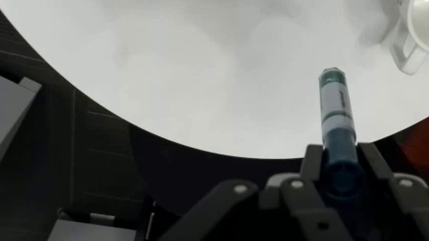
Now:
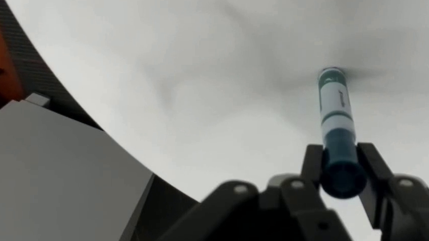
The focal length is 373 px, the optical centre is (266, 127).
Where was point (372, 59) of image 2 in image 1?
out of view
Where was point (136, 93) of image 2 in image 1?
out of view
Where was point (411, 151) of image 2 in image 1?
[254, 67]
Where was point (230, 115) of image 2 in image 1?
[125, 21]
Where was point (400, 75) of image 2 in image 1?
[248, 9]
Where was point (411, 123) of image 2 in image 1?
[254, 45]
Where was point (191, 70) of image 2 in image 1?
out of view
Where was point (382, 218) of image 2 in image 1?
on the gripper
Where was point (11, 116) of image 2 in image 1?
out of view
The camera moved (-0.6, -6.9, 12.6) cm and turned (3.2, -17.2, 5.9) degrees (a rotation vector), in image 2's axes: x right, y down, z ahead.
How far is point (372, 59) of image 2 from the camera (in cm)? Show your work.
Match in image 1: out of view, so can't triangulate
Depth ≈ 25.1 cm
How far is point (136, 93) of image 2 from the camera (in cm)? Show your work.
Match in image 1: out of view, so can't triangulate
Depth ≈ 29.3 cm
